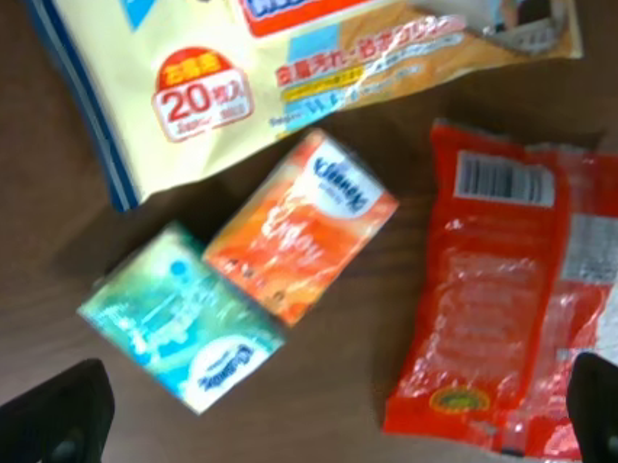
For a loop over y counting down from height-1 in top-left-origin pixel coordinates, which is reached first, the wipes pack at (315,55) or the orange tissue pack at (301,227)?

The orange tissue pack

Going straight to the wipes pack at (315,55) from the teal tissue pack at (184,334), does the wrist move toward the image's left or right side?

Right

With a dark bar growing down from the image's top, would the teal tissue pack at (184,334) stay uncovered longer than the wipes pack at (315,55)?

Yes

